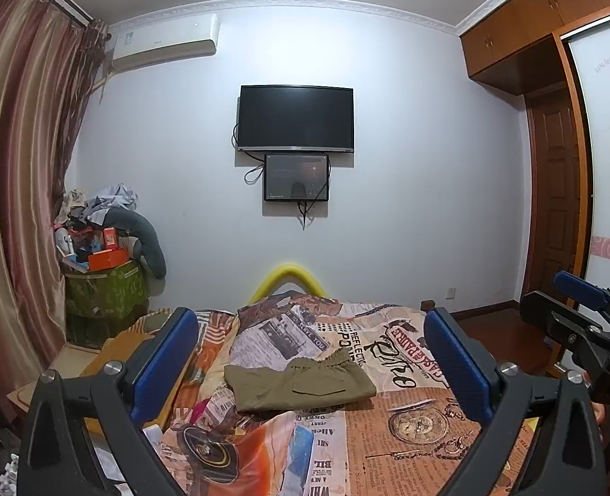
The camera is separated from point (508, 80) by 1.44 m.
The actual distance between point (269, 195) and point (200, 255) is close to 0.61 m.
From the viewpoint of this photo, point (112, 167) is 1.53 m away.
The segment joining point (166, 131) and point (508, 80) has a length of 2.66 m.
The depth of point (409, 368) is 0.64 m.
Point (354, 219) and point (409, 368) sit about 1.22 m from each other.
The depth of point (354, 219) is 1.75 m.
